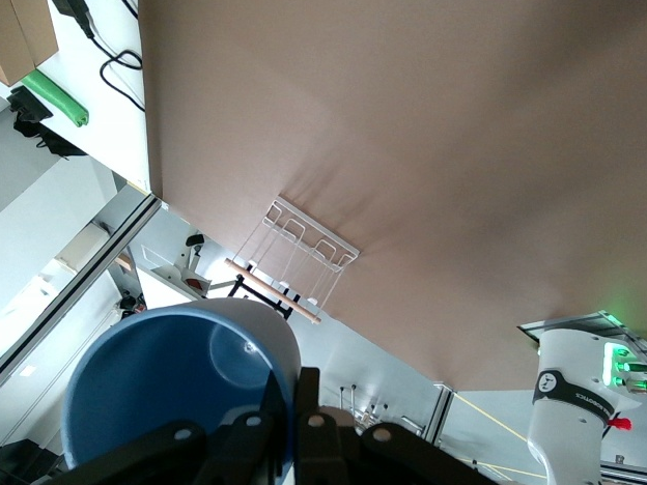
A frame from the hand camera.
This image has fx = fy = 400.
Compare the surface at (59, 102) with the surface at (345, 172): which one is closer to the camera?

The surface at (345, 172) is in front.

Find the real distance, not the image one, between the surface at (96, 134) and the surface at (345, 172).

About 759 millimetres, straight-line.

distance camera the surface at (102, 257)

It's roughly 1096 millimetres from the lens.

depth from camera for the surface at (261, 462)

Roughly 100 millimetres from the viewpoint.

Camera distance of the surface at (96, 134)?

It's roughly 1072 millimetres from the lens.

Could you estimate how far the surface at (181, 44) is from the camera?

It's about 651 millimetres away.

